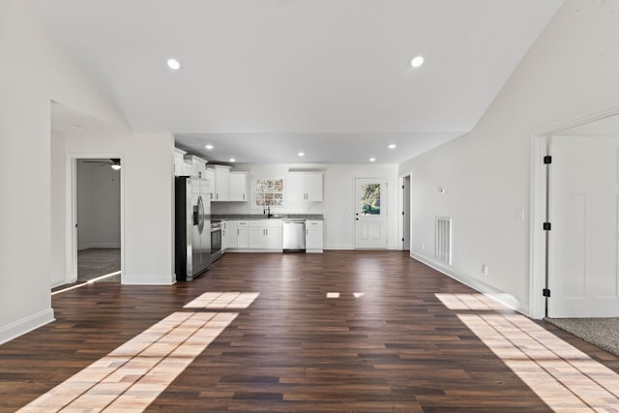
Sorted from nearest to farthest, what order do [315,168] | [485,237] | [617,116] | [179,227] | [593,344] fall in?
1. [593,344]
2. [617,116]
3. [485,237]
4. [179,227]
5. [315,168]

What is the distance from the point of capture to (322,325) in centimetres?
320

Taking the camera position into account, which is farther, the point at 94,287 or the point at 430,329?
the point at 94,287

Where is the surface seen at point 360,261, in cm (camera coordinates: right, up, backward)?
(111, -121, -683)

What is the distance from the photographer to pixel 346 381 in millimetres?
2170

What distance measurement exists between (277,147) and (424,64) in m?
3.23

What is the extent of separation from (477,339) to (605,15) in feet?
9.65

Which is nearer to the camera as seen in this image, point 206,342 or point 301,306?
point 206,342

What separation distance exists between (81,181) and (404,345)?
31.4ft

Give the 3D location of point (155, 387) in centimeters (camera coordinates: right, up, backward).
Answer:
(-104, -121, -210)

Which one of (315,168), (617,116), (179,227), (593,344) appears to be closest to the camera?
(593,344)

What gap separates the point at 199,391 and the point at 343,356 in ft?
3.63

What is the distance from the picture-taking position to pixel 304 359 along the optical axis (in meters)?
2.49

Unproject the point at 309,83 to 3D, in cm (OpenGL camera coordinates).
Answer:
(1, 152, -386)

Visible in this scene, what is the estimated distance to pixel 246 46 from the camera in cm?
341

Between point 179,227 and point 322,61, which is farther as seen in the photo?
point 179,227

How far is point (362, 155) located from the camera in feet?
23.0

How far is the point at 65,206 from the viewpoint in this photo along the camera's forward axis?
4941 mm

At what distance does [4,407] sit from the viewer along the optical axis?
1.88 m

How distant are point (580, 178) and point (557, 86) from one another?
39.0 inches

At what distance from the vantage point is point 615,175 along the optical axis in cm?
324

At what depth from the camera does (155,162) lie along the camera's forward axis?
4836 mm

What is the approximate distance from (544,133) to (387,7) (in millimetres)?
2061
